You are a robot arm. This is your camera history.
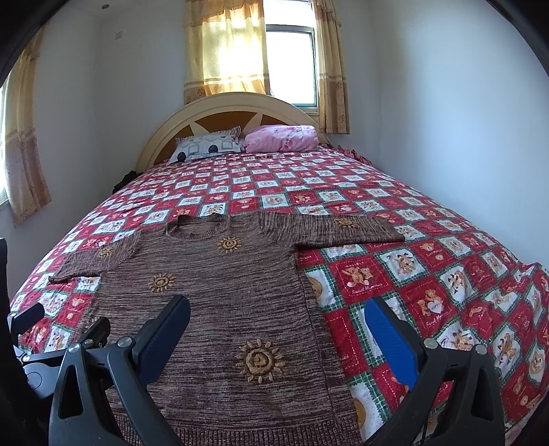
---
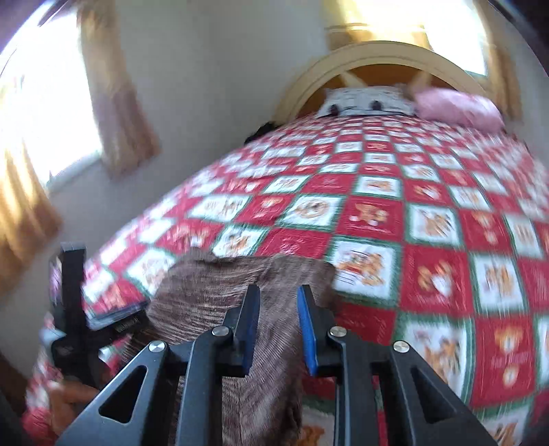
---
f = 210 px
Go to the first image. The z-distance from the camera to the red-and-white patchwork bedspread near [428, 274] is 29.4 cm.
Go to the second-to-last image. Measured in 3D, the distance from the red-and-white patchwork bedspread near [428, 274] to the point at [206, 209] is 58.7 cm.
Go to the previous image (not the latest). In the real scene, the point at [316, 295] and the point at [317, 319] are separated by 4.5 cm, point to point.
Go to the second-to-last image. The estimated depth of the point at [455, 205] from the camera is 114.7 cm.
